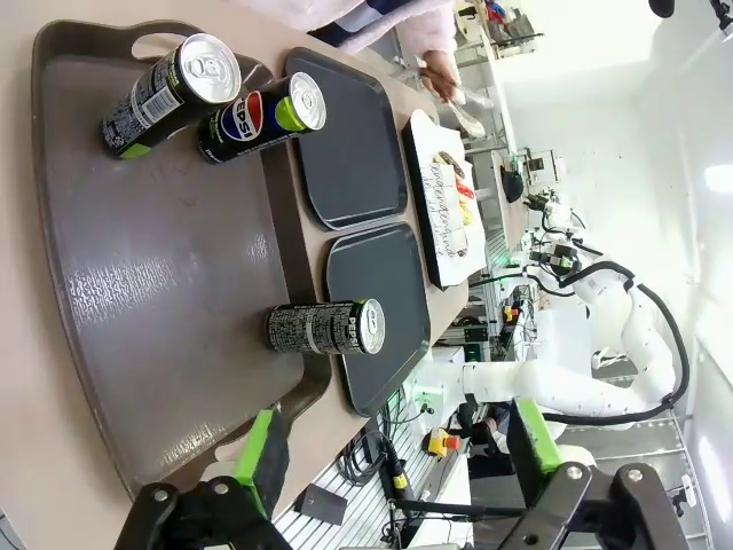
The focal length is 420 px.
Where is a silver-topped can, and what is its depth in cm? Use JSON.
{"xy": [332, 327], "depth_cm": 38.0}
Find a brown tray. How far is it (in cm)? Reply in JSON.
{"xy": [172, 254], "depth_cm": 33.1}
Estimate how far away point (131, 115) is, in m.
0.236
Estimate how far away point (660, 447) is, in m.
3.961
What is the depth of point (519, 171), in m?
2.747
